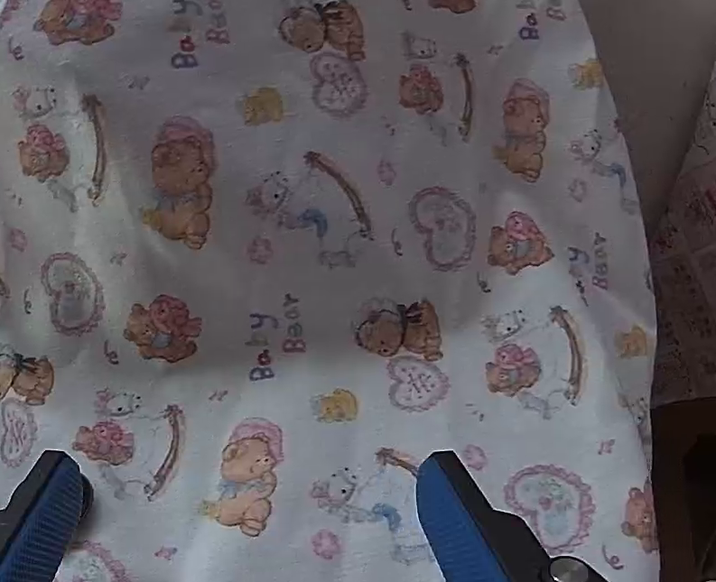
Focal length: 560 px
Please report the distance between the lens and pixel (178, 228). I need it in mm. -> 198 mm.
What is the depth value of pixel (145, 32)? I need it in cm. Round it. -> Somewhere near 18 cm.
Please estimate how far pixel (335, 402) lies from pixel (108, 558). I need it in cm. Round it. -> Roughly 10 cm in a straight line.
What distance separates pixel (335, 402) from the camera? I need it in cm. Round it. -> Roughly 21 cm.
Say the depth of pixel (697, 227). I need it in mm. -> Pixel (697, 227) sits about 353 mm away.
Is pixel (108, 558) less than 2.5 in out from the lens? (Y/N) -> N
